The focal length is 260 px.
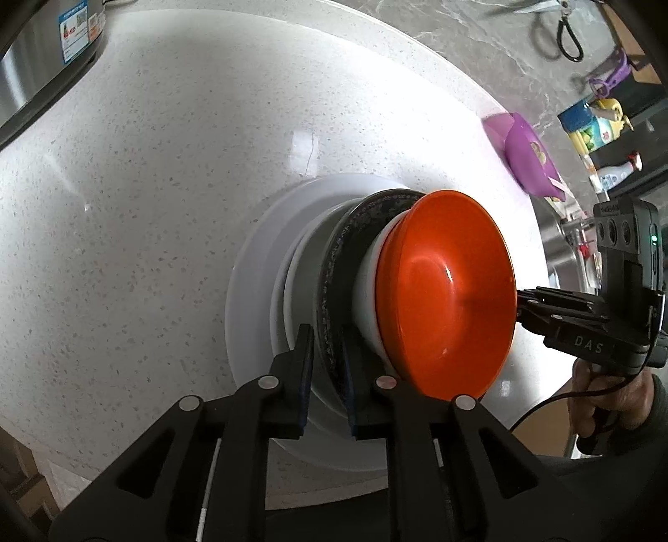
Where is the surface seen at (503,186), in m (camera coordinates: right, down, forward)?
(0.360, -0.165, 0.411)

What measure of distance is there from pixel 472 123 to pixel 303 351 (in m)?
0.592

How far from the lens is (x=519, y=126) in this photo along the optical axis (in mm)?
441

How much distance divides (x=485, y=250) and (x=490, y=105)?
0.600 metres

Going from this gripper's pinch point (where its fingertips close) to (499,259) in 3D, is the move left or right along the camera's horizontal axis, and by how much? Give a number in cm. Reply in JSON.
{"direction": "right", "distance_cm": 12.4}

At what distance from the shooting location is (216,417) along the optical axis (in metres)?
0.061

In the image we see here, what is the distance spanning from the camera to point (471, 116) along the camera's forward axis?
0.449 metres

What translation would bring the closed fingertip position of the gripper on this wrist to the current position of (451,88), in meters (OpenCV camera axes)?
(0.283, -0.438, 0.288)

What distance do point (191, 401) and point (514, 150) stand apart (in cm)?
74.7

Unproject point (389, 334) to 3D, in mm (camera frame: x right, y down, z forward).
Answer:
(25, 26, 97)

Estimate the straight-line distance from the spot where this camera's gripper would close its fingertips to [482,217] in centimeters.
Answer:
12.3

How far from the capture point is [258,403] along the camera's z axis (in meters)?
0.064

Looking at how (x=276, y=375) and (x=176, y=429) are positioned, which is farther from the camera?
(x=276, y=375)

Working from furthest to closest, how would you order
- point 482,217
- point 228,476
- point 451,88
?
point 451,88
point 482,217
point 228,476

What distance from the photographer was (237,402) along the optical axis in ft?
0.208

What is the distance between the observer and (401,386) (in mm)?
72

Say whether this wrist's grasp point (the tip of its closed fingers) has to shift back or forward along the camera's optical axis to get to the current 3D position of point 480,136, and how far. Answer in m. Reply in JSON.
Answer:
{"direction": "forward", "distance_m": 0.303}

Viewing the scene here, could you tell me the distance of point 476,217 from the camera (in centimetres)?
14.3

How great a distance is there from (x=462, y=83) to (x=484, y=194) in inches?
12.22

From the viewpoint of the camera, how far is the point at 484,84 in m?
0.423

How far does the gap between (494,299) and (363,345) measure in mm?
120

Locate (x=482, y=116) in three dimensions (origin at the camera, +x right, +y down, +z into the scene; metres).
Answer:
(0.405, -0.392, 0.487)

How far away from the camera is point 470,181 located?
33.6 centimetres

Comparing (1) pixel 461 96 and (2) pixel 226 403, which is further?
(1) pixel 461 96

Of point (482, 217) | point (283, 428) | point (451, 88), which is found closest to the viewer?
point (283, 428)

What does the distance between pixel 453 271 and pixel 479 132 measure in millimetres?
478

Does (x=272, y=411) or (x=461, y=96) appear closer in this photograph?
(x=272, y=411)
